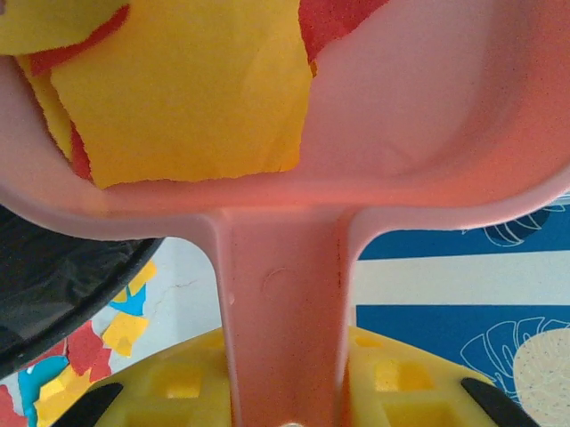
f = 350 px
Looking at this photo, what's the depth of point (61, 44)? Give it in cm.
Point (61, 44) sits about 8.1 cm away.
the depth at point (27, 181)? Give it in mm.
Roughly 65 mm.
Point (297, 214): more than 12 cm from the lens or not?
no
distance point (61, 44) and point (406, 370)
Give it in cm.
~10.6 cm
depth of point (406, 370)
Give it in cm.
Estimated at 7.3 cm.
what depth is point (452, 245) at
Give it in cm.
Around 82.0 cm.
